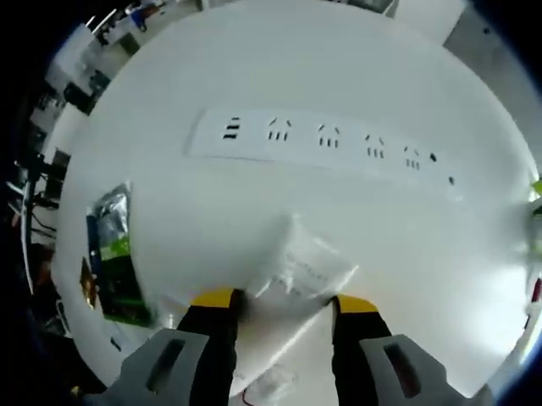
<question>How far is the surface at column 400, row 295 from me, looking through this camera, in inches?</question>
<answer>The camera is 4.6 in from the surface at column 400, row 295.</answer>
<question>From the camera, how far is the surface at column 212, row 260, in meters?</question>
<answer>Estimated at 0.126 m.</answer>
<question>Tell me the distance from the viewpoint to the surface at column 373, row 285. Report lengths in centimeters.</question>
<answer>Maybe 11.9 cm.</answer>
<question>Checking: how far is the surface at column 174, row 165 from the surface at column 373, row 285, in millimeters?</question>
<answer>Around 200 mm.</answer>
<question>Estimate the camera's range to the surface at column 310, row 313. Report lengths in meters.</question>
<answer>It's about 0.112 m away.</answer>
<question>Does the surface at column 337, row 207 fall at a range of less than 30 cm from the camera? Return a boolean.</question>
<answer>True</answer>
